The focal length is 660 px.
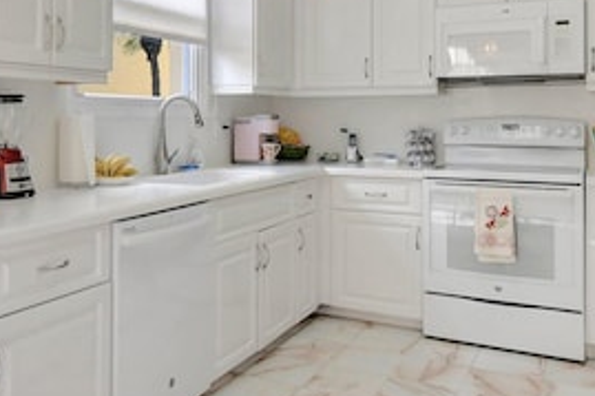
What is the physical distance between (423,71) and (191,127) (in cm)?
143

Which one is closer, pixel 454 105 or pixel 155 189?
pixel 155 189

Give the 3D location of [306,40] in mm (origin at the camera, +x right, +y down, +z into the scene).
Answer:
(47, -1038, 4299)

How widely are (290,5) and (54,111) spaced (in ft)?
6.64

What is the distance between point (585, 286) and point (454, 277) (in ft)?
2.03

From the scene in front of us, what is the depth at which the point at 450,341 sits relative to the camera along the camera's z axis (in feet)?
12.6

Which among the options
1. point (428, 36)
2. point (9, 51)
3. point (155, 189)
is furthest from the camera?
point (428, 36)

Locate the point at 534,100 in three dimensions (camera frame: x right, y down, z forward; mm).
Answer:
(1386, -598, 4092)

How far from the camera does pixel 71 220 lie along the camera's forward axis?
1980mm

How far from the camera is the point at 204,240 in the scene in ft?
9.03

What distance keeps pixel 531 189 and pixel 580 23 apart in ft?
3.15

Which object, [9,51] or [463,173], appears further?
[463,173]

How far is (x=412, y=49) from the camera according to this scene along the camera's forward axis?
4.04m

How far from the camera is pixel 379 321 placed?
408 centimetres

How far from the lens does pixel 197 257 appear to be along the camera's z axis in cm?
271

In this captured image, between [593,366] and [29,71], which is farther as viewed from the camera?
[593,366]

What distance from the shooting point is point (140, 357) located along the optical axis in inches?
94.2

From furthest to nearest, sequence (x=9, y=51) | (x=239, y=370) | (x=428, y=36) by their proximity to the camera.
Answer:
(x=428, y=36)
(x=239, y=370)
(x=9, y=51)

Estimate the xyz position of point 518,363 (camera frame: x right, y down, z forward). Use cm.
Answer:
(108, 80, 359)

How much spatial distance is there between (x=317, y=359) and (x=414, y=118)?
5.60 ft

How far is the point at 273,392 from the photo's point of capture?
3075 millimetres

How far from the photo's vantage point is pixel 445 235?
148 inches

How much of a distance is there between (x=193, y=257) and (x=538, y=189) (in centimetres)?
187
